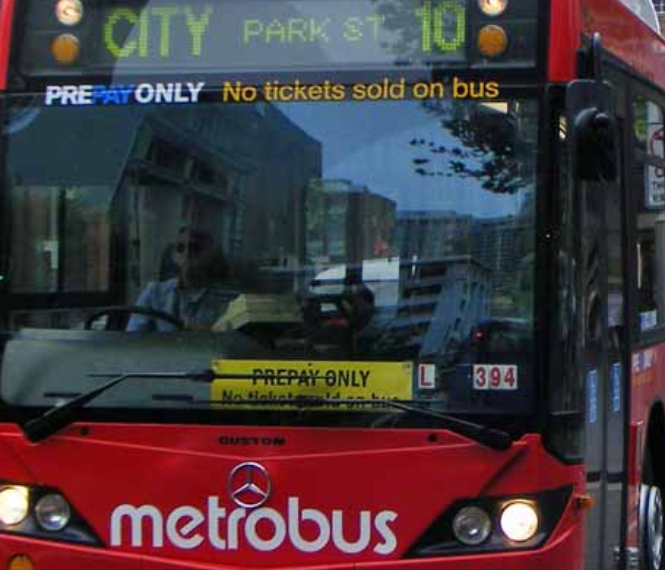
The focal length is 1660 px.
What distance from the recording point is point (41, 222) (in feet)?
22.1

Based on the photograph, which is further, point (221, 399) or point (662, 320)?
point (662, 320)

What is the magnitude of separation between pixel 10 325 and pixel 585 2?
8.92 ft

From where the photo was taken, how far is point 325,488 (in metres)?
6.33

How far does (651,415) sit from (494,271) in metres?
2.69

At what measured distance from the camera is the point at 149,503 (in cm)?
650

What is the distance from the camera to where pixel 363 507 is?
6.31 meters

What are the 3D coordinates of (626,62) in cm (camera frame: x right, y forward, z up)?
(142, 806, 108)

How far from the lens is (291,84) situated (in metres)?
6.57

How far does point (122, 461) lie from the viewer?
652 cm

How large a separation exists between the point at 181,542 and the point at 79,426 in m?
0.62

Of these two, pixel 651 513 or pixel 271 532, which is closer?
pixel 271 532

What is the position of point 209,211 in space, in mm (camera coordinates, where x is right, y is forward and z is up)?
(-482, 6513, 290)

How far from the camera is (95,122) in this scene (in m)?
6.70

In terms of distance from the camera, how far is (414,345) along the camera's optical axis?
6337 millimetres

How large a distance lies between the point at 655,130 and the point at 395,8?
108 inches

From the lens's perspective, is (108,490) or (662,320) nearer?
(108,490)

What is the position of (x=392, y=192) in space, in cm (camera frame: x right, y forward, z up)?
(23, 641, 36)

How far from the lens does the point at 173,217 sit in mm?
6551

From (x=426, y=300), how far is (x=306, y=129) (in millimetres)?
826

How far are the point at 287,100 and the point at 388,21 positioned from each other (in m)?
0.52
